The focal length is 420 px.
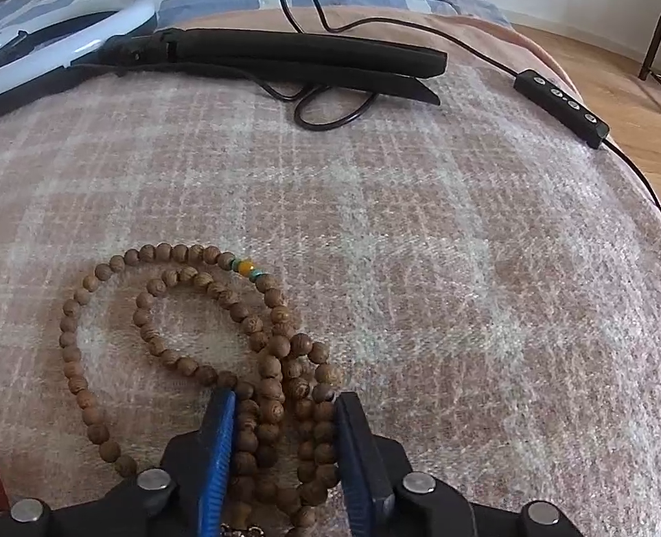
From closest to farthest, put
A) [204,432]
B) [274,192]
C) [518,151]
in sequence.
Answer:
[204,432] → [274,192] → [518,151]

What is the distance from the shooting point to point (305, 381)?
4.63 inches

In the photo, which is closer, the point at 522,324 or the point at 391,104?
the point at 522,324

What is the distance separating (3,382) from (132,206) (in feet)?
0.30

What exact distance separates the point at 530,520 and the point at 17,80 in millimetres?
341

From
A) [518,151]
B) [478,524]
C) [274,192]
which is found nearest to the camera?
[478,524]

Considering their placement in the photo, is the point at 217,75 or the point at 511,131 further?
the point at 217,75

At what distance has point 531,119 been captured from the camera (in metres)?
0.22

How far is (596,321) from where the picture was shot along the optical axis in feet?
0.46

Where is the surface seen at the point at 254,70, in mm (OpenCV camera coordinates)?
(-42, -117, 226)

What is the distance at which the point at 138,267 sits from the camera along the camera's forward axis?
144 millimetres

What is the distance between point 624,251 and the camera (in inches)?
6.42

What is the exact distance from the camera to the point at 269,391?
0.11 m

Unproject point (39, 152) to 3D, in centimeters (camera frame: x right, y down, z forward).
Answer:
(-16.2, -6.9, 19.1)

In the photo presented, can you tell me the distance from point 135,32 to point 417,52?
0.715ft

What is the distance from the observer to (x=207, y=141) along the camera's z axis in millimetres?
193

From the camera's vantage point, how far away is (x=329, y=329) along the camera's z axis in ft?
0.44

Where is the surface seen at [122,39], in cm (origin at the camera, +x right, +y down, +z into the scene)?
(-14.4, -17.0, 24.7)

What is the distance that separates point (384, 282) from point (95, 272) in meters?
0.10

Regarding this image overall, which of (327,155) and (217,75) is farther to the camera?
(217,75)

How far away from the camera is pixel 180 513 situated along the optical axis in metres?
0.07

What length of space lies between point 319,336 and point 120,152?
141 millimetres

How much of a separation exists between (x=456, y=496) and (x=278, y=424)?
0.179 ft
